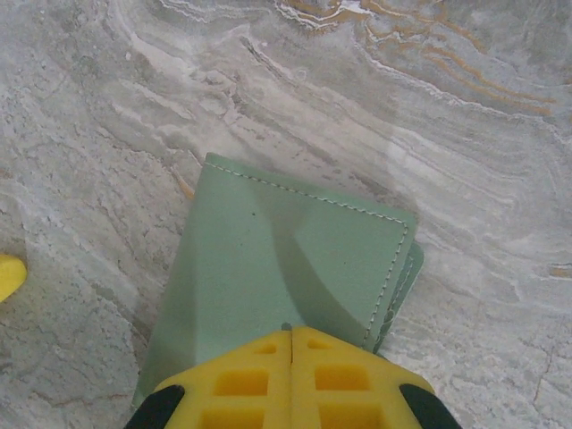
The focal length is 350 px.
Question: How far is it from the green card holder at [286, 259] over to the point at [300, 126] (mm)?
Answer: approx 47 millimetres

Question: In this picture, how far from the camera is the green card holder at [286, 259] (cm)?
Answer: The depth is 11.9 centimetres.

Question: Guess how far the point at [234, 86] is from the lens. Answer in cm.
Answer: The point at [234, 86] sits about 12.6 centimetres away.

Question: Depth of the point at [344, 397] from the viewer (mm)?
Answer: 60 millimetres or so.

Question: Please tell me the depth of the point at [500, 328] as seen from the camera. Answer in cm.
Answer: Depth: 11.7 centimetres.

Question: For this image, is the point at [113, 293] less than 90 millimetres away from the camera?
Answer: Nope.

